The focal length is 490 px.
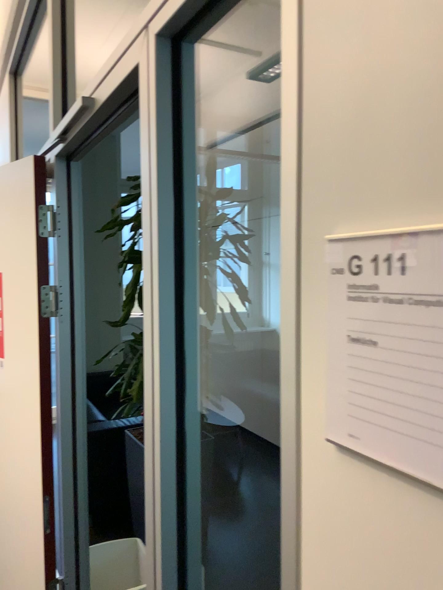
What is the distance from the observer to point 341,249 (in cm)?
48

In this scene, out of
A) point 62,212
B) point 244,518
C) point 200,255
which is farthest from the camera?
point 244,518

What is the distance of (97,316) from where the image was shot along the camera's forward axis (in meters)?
4.87

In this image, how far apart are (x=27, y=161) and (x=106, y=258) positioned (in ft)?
9.83

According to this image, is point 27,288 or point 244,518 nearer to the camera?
point 27,288

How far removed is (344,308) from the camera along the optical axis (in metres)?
0.49

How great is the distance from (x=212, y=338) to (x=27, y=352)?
945 mm

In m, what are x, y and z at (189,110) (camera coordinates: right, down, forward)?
(-0.06, -0.35, 0.95)

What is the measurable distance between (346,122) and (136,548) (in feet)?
8.48

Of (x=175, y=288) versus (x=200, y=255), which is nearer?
(x=175, y=288)

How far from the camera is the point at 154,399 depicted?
0.97 metres

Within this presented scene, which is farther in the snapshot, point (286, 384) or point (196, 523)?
point (196, 523)

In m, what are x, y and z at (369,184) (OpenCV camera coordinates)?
(0.14, -0.10, 0.46)

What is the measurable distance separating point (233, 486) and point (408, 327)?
360 centimetres

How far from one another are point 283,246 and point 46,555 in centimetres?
188

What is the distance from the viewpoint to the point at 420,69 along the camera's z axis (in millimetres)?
406

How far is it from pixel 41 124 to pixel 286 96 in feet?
11.4

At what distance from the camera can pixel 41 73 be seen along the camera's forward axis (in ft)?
11.1

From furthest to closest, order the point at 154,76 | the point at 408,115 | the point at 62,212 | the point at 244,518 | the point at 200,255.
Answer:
the point at 244,518 → the point at 200,255 → the point at 62,212 → the point at 154,76 → the point at 408,115

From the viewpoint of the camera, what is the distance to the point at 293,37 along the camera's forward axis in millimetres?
550

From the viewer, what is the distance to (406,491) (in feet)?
1.42

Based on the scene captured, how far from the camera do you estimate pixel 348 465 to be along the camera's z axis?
493mm

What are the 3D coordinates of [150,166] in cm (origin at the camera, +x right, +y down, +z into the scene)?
(-14, -24, 97)
